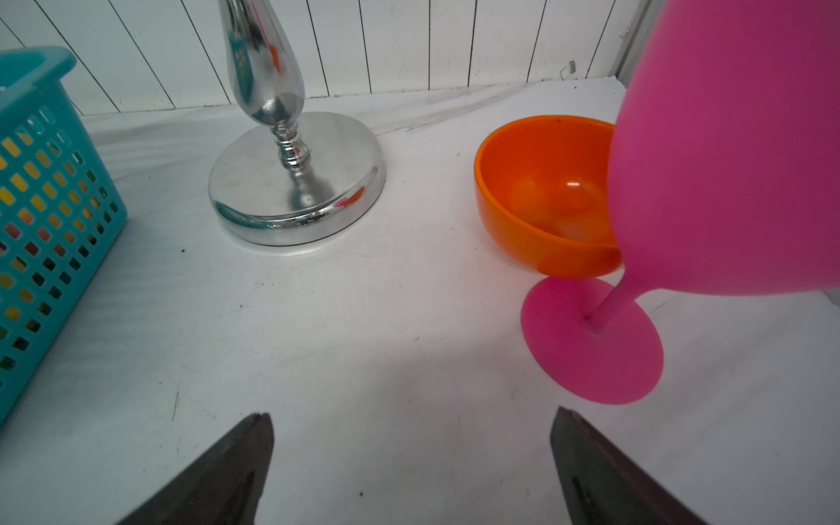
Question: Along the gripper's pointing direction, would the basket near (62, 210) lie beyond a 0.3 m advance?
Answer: No.

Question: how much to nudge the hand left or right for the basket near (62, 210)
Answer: Left by 0.223 m.

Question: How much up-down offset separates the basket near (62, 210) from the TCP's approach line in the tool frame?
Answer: Up by 0.032 m.

